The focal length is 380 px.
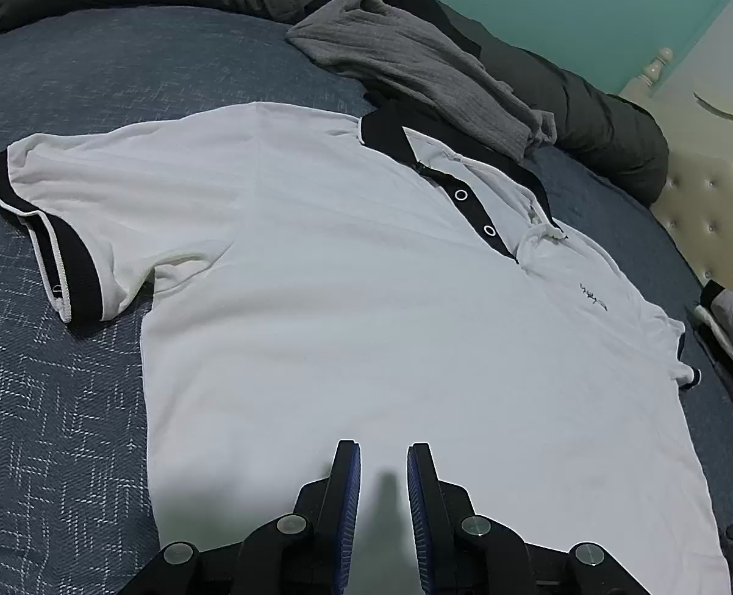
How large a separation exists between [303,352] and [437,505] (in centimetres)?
9.4

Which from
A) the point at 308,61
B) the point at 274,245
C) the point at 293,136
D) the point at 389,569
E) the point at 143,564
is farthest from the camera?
the point at 308,61

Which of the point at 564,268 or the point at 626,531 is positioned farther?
the point at 564,268

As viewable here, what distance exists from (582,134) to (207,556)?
3.327 feet

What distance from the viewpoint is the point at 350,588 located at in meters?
0.106

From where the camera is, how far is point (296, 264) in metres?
0.188

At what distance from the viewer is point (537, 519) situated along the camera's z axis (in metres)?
0.152

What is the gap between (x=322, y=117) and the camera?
31.3cm

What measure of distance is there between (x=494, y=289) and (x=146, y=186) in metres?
0.230

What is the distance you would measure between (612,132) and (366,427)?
100.1cm

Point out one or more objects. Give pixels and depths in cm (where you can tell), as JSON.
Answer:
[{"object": "crumpled grey garment", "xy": [418, 77], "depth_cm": 47.7}, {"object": "white polo shirt", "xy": [349, 302], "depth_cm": 18.8}, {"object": "blue patterned bedspread", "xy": [15, 394]}, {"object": "black collar", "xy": [382, 131], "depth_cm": 33.6}]

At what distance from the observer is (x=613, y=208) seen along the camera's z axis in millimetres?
718

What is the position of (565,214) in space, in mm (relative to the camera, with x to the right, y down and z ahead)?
(296, -135, 504)

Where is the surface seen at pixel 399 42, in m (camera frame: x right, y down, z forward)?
(0.044, -0.393, 0.476)

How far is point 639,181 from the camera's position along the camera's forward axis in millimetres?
823

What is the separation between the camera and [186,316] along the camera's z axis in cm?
14.5

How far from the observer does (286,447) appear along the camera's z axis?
133mm

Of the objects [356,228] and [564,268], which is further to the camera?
[564,268]
